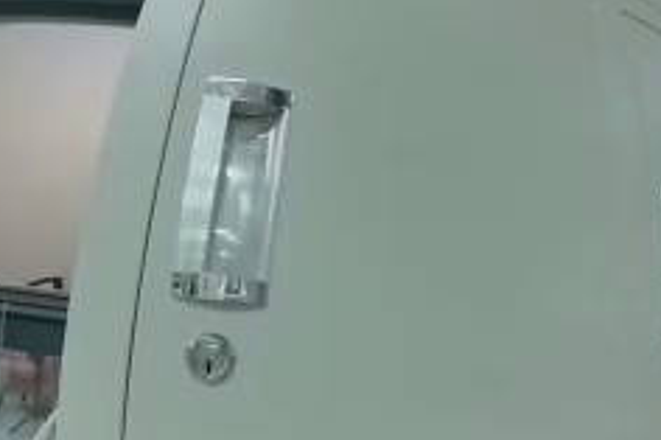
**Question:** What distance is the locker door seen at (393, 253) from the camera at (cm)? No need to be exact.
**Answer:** 20 centimeters

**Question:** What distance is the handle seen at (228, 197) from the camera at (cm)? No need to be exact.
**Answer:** 19 centimeters

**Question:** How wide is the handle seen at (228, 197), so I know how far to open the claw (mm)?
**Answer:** 41 millimeters

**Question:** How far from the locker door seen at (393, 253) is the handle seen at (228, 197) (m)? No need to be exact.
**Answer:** 0.08 meters

